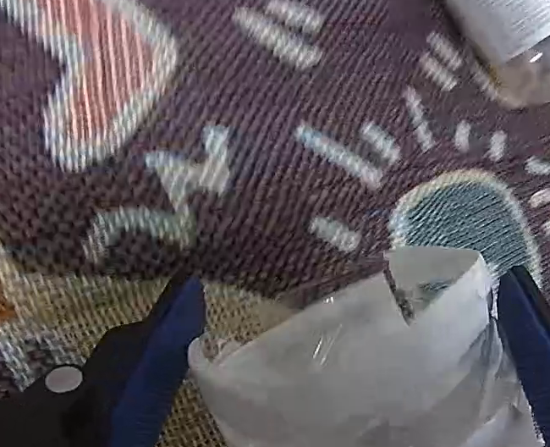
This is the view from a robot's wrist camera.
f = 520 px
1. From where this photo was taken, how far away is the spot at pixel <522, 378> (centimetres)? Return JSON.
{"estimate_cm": 9.7}
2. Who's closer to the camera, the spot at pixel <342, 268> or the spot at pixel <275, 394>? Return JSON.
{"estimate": "spot at pixel <275, 394>"}
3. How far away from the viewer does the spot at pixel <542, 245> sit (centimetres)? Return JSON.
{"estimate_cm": 21.5}
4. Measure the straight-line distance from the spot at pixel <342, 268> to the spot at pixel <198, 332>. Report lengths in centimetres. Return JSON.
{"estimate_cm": 6.1}
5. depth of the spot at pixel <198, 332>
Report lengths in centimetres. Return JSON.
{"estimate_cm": 11.7}
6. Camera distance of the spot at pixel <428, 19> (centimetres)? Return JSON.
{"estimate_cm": 21.1}
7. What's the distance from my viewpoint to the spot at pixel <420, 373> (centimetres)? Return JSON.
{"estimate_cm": 10.6}
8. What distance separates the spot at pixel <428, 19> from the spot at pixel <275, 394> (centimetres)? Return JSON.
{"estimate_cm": 17.8}
